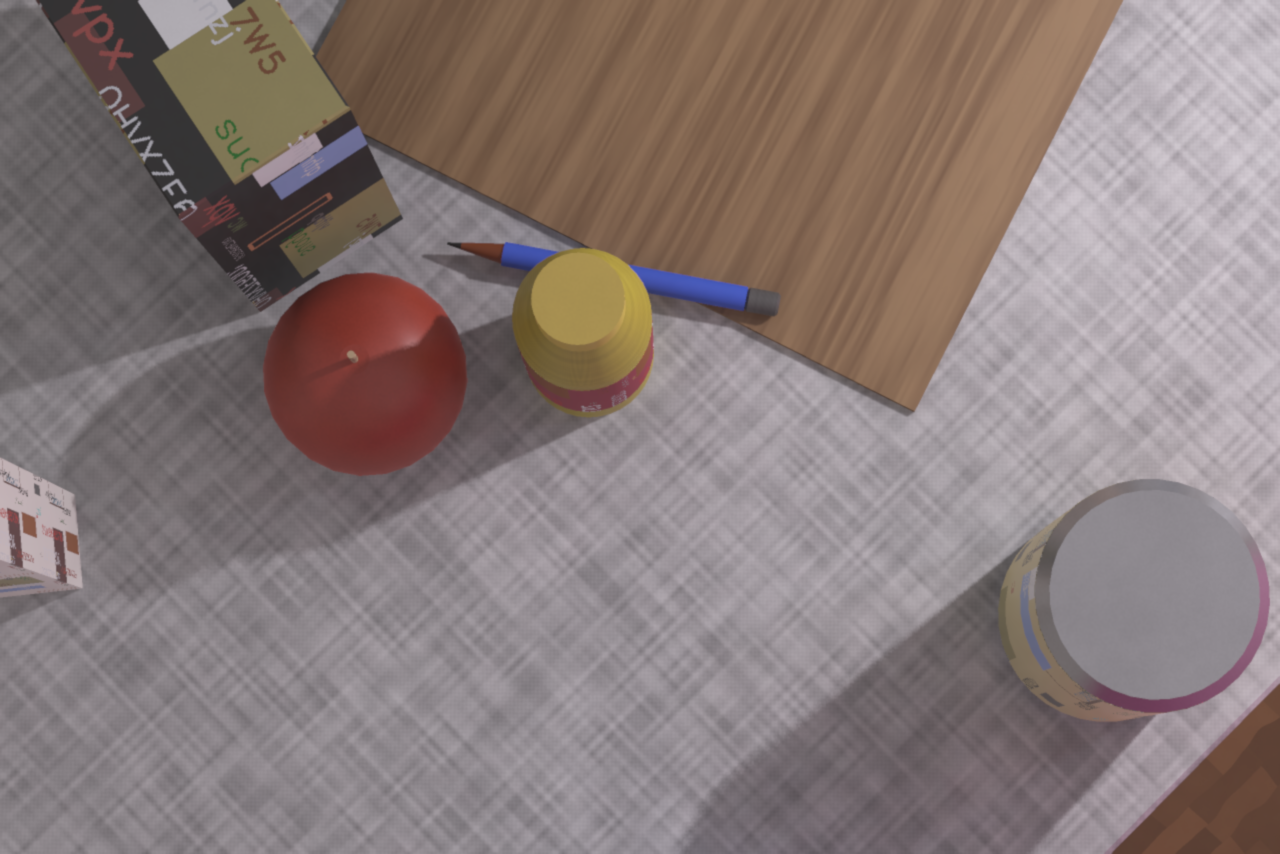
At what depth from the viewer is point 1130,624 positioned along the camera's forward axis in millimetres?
859

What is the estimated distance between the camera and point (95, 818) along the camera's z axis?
0.965 meters

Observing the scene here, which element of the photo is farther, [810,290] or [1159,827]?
[1159,827]

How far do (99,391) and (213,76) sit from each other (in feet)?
0.627

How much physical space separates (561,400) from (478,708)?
11.4cm

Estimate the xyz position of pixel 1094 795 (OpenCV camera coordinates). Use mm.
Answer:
(160, 129, 961)

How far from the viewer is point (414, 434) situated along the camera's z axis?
931 mm

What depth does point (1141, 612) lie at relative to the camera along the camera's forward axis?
2.819 feet

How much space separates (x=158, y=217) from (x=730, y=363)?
214 mm

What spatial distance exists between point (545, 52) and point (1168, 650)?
31.9cm

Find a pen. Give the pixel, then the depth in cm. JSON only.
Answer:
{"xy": [649, 276], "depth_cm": 97.6}

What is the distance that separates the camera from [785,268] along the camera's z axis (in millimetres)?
984

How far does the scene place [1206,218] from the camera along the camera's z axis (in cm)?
98.8

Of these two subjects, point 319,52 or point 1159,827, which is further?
point 1159,827

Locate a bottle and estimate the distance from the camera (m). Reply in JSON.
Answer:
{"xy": [584, 331], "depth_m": 0.875}

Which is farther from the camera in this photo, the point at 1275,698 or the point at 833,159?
the point at 1275,698

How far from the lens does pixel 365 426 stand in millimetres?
922

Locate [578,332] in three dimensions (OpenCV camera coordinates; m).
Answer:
(-0.020, -0.030, 0.875)

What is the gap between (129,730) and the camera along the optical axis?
3.178ft
